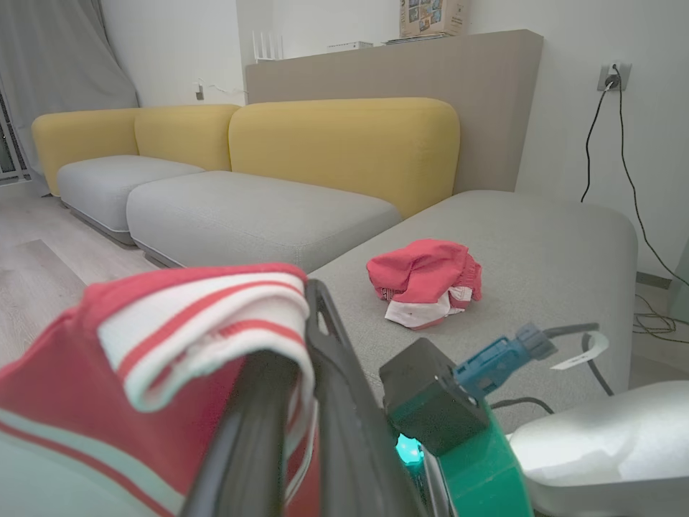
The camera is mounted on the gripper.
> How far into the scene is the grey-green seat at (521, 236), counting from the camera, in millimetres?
879 millimetres
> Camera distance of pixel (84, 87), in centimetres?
269.5 centimetres
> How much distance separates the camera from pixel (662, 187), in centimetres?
126.7 centimetres
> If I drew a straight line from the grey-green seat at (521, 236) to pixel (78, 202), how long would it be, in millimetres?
2271 millimetres
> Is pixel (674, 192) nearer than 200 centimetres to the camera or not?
yes
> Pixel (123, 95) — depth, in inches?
113.4 inches
